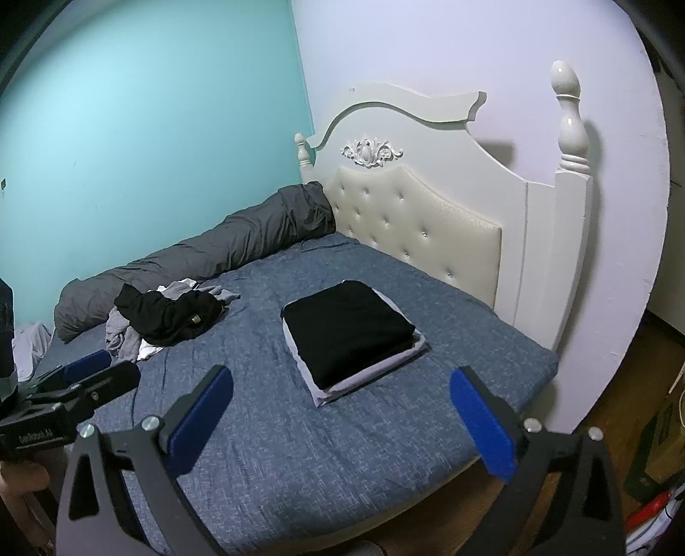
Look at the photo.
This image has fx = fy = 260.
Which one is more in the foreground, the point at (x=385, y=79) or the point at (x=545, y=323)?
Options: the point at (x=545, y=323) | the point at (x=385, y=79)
the point at (x=545, y=323)

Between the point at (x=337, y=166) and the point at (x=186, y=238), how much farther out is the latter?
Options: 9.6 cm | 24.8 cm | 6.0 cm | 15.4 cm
24.8 cm

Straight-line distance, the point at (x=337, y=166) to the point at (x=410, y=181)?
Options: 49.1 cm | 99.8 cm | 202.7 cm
49.1 cm

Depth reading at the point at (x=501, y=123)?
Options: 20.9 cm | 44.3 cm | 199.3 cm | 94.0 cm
44.3 cm

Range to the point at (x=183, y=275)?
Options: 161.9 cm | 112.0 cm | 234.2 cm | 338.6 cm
112.0 cm

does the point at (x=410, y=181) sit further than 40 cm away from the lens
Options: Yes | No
Yes

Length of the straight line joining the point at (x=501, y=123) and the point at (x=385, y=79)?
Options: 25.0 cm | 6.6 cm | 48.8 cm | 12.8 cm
48.8 cm

